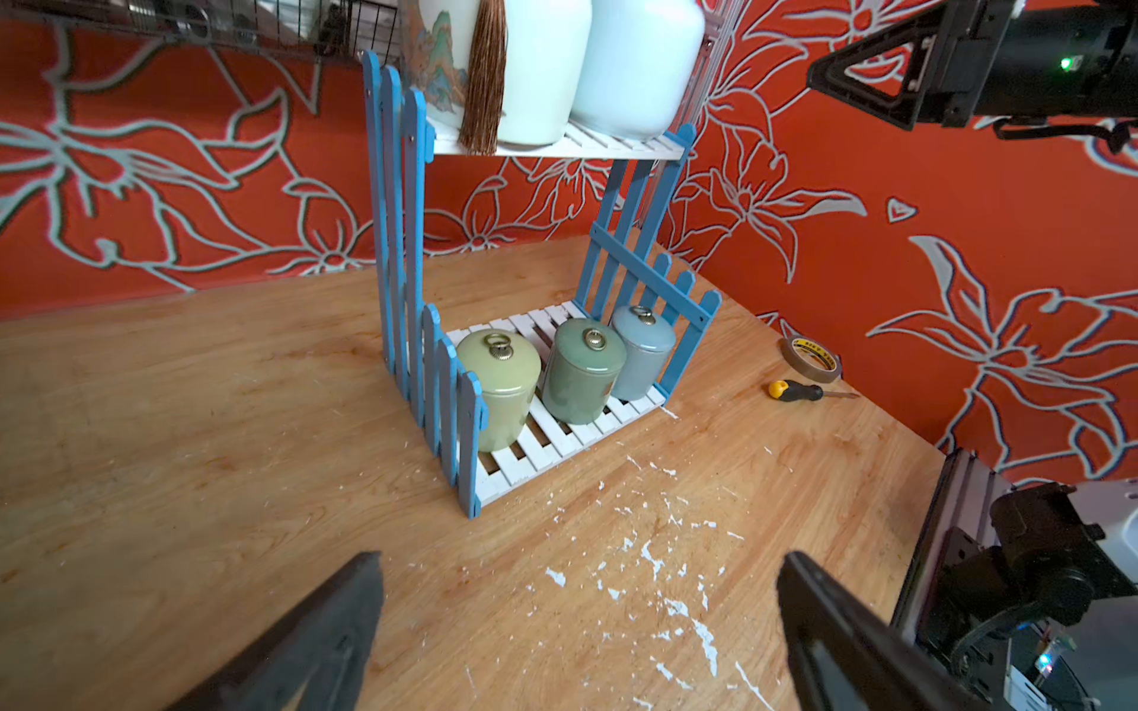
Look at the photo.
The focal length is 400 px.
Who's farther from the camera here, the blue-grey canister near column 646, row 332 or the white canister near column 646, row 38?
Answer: The blue-grey canister
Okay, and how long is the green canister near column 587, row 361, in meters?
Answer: About 0.110 meters
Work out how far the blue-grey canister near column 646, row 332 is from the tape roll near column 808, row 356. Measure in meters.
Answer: About 0.444 meters
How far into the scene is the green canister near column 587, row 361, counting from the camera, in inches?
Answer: About 15.9 inches
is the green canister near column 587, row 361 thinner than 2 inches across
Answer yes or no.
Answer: No
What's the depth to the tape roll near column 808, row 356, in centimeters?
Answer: About 73.2 centimeters
